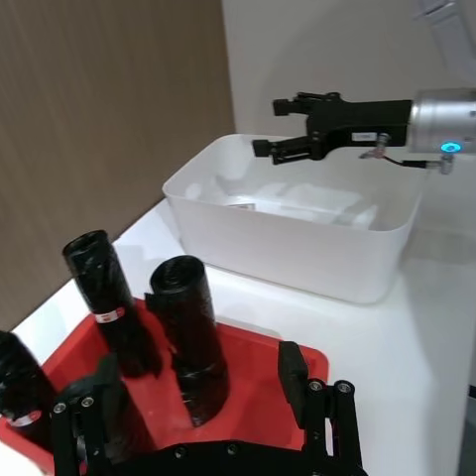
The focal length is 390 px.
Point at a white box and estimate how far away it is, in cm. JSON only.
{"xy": [322, 227], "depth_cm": 39.4}
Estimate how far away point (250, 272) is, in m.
0.510
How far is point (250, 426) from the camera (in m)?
0.359
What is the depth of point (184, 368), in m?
0.346
